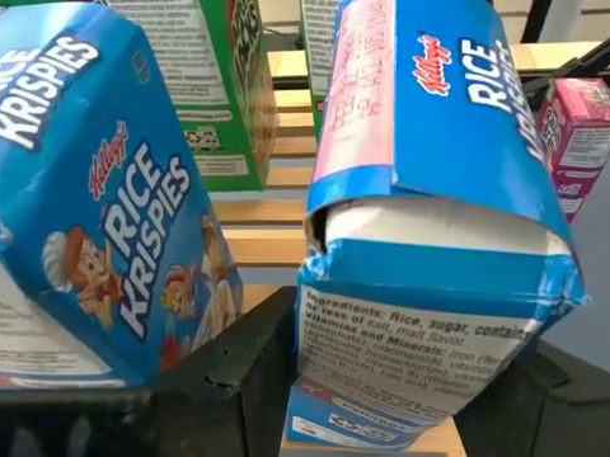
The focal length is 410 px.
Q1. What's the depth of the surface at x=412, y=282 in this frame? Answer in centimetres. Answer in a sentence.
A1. It's roughly 5.4 centimeters from the lens.

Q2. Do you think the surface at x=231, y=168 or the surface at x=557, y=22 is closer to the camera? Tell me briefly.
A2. The surface at x=231, y=168, it seems.

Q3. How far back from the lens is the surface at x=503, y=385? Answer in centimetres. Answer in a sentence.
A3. Its depth is about 6.7 centimeters.

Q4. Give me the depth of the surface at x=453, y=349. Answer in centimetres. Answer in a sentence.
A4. I'd say 6.4 centimeters.

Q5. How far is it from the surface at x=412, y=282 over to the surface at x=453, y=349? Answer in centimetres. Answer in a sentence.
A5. My estimate is 1.8 centimeters.

